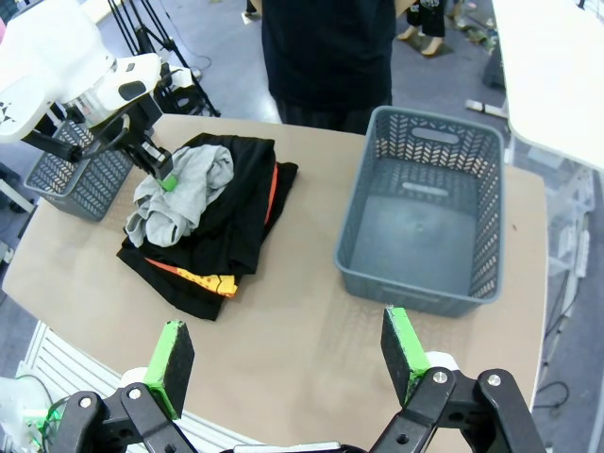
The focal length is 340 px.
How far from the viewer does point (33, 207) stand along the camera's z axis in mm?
1960

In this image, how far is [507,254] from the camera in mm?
524

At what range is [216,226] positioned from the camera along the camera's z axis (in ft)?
1.67

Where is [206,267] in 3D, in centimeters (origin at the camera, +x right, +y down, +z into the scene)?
(-14.0, 4.9, 49.4)

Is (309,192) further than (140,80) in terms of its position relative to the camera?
Yes

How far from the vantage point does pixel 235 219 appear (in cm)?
52.6

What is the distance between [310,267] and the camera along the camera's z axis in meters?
0.57

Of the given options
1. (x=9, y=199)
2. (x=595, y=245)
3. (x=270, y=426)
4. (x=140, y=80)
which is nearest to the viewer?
(x=140, y=80)

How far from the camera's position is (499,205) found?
0.44m

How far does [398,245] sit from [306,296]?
17.6 cm

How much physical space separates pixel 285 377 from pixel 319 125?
662 millimetres

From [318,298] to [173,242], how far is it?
24.2 centimetres

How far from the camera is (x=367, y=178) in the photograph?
568 mm

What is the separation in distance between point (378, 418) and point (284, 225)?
1.183 ft

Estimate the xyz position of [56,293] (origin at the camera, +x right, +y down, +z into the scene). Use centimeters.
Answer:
(-54.4, 13.2, 62.1)

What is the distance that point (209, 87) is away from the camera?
7.310 ft

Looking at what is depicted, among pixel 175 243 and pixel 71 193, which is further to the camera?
pixel 71 193

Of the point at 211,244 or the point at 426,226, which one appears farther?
the point at 426,226

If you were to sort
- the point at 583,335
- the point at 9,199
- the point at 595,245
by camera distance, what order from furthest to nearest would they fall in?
the point at 9,199 → the point at 595,245 → the point at 583,335

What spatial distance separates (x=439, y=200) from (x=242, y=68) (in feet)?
7.05

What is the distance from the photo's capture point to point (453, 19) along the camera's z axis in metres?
2.23

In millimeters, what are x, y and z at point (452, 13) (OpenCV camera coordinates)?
(1257, -1829, 2229)

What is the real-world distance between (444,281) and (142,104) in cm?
51.3
